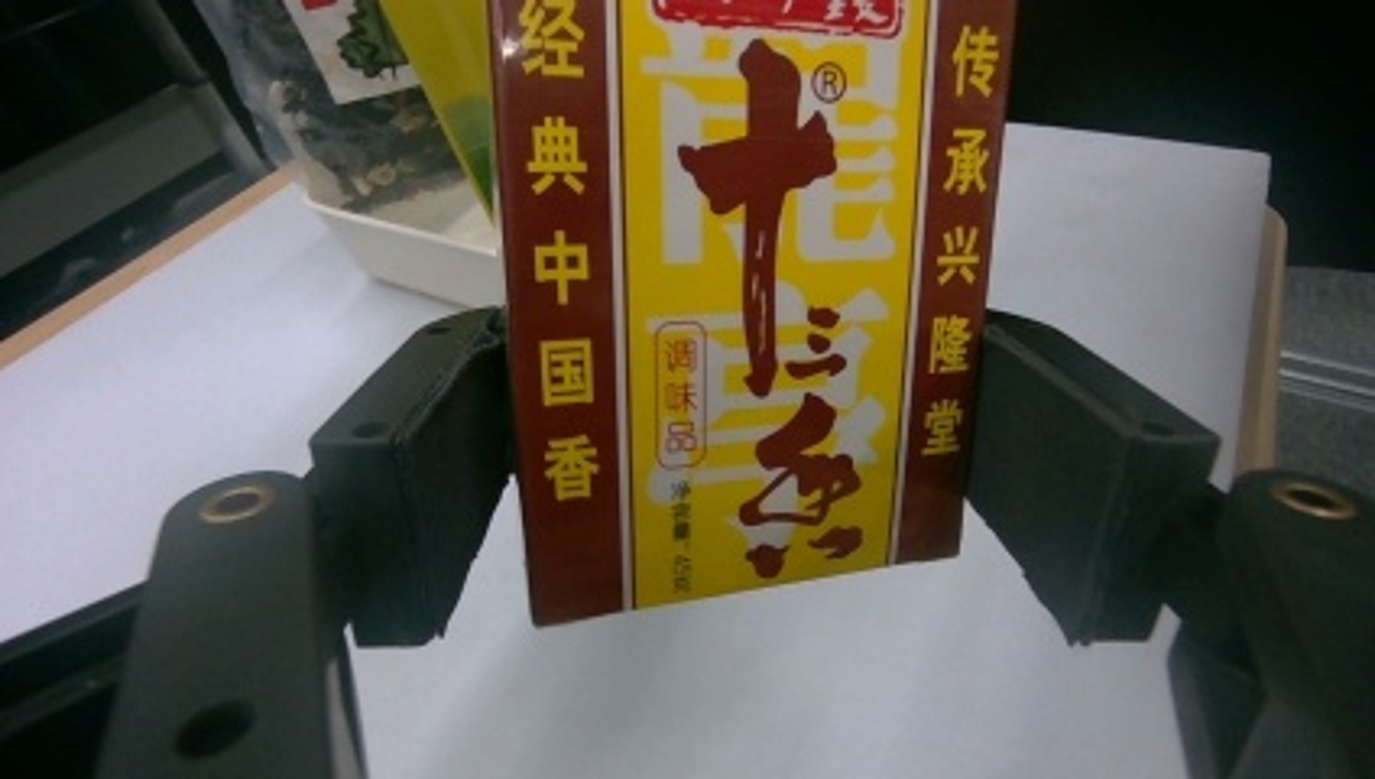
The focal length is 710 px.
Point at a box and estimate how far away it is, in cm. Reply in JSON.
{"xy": [750, 141], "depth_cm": 7.8}
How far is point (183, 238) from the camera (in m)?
0.442
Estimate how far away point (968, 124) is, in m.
0.083
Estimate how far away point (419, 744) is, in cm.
19.3
